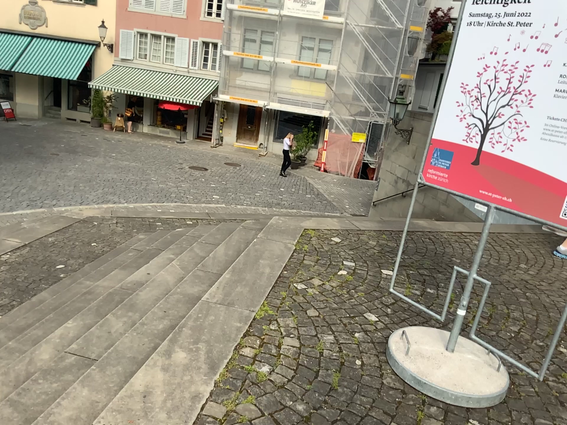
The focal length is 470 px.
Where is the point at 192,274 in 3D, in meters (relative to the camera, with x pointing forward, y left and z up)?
(3.72, 0.68, -0.49)

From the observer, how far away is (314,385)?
2.28 m

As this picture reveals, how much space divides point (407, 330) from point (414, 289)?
0.85 m

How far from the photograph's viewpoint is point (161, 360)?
2223 millimetres

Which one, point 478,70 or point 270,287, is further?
point 270,287

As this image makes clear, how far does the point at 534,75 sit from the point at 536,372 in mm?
1728

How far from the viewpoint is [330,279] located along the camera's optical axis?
352cm

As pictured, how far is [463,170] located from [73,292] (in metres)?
3.43

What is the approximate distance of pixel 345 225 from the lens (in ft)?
16.1

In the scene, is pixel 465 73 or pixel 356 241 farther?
pixel 356 241

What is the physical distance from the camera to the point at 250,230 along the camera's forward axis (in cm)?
475

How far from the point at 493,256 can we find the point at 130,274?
11.6ft

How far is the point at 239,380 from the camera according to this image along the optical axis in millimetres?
2189

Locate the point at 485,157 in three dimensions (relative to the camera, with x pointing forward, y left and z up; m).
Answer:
(2.35, -1.03, 0.28)

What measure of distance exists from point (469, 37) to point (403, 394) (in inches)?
72.4

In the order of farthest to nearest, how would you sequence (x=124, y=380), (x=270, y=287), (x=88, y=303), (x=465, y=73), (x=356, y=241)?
(x=356, y=241)
(x=88, y=303)
(x=270, y=287)
(x=465, y=73)
(x=124, y=380)

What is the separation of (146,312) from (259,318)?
878mm

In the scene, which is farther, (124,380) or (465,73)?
(465,73)

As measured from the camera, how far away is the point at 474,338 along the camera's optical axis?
2.78 meters

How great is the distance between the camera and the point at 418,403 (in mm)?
2320

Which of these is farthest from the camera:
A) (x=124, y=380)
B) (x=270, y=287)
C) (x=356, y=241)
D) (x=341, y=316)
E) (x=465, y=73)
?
(x=356, y=241)

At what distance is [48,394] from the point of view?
2299 millimetres

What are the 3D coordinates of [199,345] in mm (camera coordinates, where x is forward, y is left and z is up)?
(2395, 405, -674)
